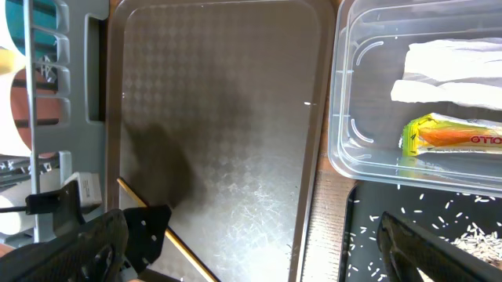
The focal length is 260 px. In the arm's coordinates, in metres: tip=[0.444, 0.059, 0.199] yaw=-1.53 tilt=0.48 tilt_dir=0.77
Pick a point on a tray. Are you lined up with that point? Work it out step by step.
Tray: at (218, 63)
Where the gripper would land: (309, 157)
Gap right in the image ≈ -0.110 m
Gap up in the image ≈ 0.113 m
Image right, in the arm's axes = (cos(yaw), sin(yaw)) = (cos(-1.53), sin(-1.53)) = (0.041, -0.999)
Image up, in the arm's axes = (-sin(yaw), cos(yaw)) = (0.999, 0.041)
Move = gap right × image right + gap up × image up = -0.110 × (0.041, -0.999) + 0.113 × (0.999, 0.041) = (0.108, 0.115) m
Target = tip + move = (0.444, 0.059) + (0.108, 0.115) = (0.552, 0.174) m
Length of the move = √(0.108² + 0.115²) = 0.158 m
Lined up (within 0.02 m)? 0.158 ≥ 0.02, so no
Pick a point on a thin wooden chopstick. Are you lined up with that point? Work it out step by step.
Thin wooden chopstick: at (189, 254)
Where the gripper would land: (309, 157)
Gap right in the image ≈ -0.160 m
Gap up in the image ≈ -0.147 m
Image right, in the arm's axes = (cos(yaw), sin(yaw)) = (cos(-1.53), sin(-1.53)) = (0.041, -0.999)
Image up, in the arm's axes = (-sin(yaw), cos(yaw)) = (0.999, 0.041)
Move = gap right × image right + gap up × image up = -0.160 × (0.041, -0.999) + (-0.147) × (0.999, 0.041) = (-0.153, 0.154) m
Target = tip + move = (0.444, 0.059) + (-0.153, 0.154) = (0.291, 0.213) m
Length of the move = √((-0.153)² + 0.154²) = 0.217 m
Lined up (within 0.02 m)? 0.217 ≥ 0.02, so no
